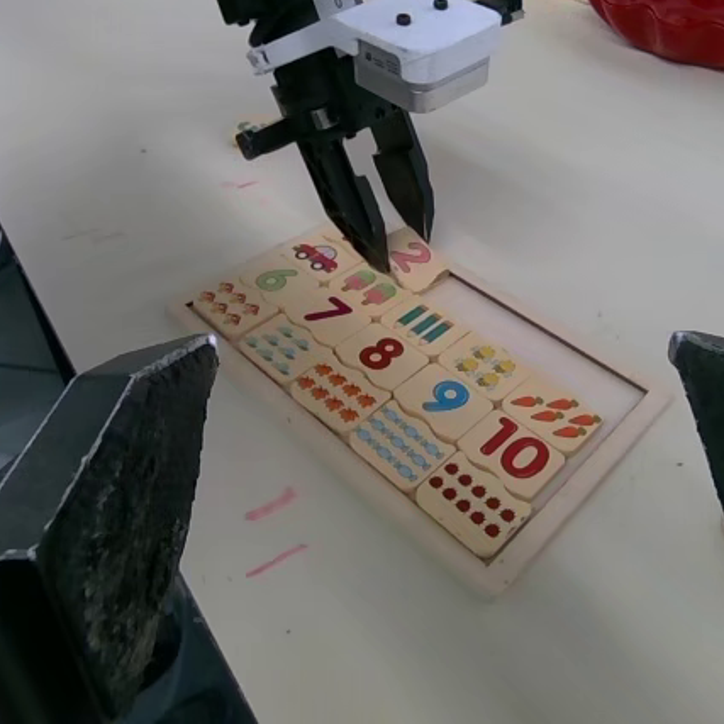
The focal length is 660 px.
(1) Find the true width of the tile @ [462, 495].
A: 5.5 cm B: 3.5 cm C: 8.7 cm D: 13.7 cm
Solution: B
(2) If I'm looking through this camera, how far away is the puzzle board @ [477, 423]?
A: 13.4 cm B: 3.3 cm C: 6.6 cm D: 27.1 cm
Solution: D
